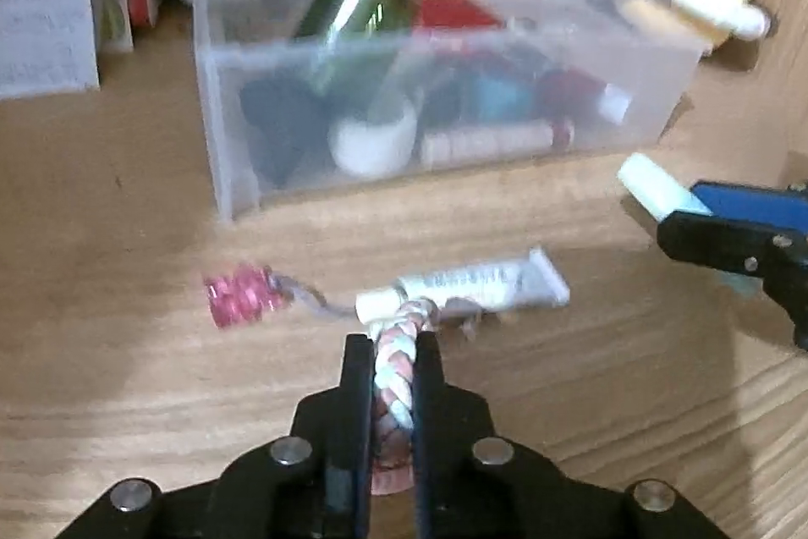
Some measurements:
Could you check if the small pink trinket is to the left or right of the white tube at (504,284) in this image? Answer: Left.
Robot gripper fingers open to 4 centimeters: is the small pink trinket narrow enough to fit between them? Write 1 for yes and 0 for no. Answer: 1
